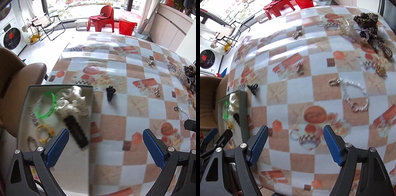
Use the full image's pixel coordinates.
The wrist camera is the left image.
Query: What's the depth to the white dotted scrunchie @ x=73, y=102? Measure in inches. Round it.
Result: It's about 8 inches away.
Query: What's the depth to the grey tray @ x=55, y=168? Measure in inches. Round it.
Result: It's about 7 inches away.
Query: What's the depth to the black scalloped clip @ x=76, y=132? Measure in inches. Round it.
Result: It's about 8 inches away.
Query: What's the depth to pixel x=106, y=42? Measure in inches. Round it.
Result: It's about 14 inches away.
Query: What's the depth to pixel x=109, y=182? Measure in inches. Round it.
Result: It's about 6 inches away.
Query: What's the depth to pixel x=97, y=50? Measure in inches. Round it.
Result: It's about 13 inches away.
